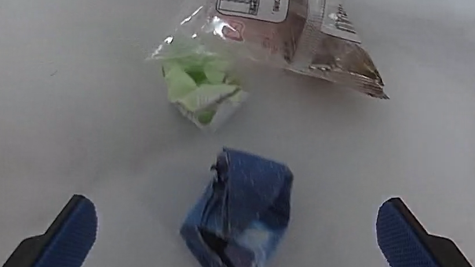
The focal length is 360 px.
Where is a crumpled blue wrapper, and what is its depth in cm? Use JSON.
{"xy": [237, 219], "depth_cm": 11.3}
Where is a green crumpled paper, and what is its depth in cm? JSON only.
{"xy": [204, 90], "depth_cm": 13.6}
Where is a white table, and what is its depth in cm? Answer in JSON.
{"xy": [9, 19], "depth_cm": 18.3}
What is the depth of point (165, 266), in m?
0.13
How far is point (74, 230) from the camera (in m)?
0.09
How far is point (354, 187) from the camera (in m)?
0.15
